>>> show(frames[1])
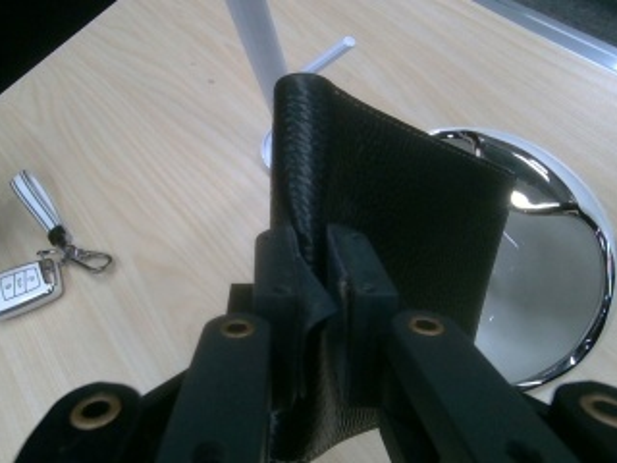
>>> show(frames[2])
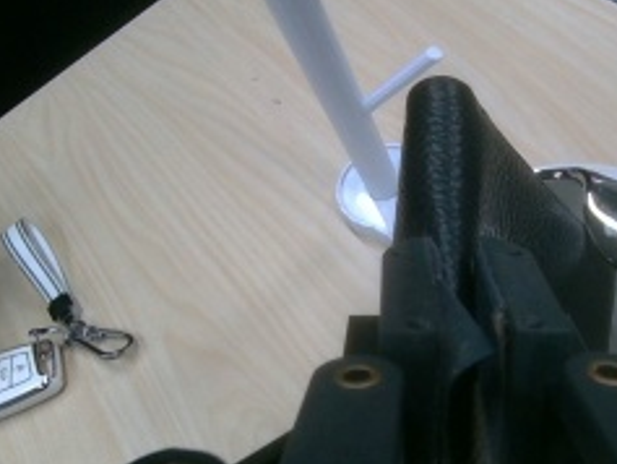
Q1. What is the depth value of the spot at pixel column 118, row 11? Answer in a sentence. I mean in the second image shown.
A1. The depth is 0.685 meters.

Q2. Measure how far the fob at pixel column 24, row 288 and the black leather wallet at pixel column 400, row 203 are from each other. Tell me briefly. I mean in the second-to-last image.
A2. Around 0.321 meters, point to point.

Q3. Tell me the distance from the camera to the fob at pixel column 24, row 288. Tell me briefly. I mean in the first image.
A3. About 0.323 meters.

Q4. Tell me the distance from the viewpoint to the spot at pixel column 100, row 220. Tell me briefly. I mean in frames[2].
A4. Depth: 0.425 meters.

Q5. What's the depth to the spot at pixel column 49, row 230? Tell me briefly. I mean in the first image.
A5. Approximately 0.350 meters.

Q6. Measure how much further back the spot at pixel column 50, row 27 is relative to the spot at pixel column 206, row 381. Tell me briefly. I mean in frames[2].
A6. 0.341 meters more distance.

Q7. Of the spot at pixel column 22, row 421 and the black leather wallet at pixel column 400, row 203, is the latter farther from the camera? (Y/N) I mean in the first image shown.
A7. N.

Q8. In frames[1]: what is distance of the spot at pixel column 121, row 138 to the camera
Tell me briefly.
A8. Roughly 0.382 meters.

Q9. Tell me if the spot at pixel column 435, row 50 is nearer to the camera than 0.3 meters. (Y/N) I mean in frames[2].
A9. Y.

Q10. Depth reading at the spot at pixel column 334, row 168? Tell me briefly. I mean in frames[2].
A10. Roughly 0.366 meters from the viewpoint.

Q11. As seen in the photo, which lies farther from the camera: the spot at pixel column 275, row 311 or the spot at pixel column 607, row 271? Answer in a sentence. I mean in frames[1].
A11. My answer is the spot at pixel column 607, row 271.

